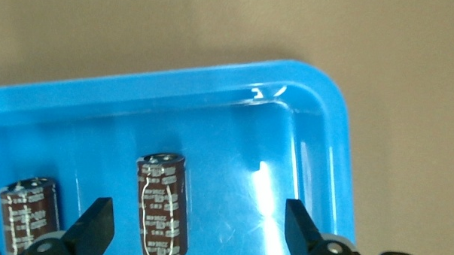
Query: In the wrist camera, up or down from the end effector centerline, how far is the brown electrolytic capacitor at (163, 206)? Tell me briefly.
Result: Moving 0.5 centimetres up aligns it.
Query: Determine the left-right offset of the brown electrolytic capacitor at (163, 206) from the fingertips. Tell me briefly.
Result: Looks like 2.0 centimetres to the left.
